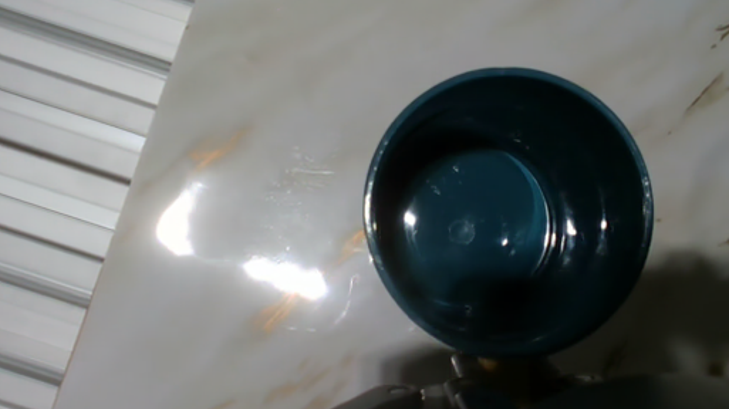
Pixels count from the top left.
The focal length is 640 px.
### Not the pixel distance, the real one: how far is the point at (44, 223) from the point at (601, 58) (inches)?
13.1

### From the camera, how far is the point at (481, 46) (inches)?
14.8

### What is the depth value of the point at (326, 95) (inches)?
14.7

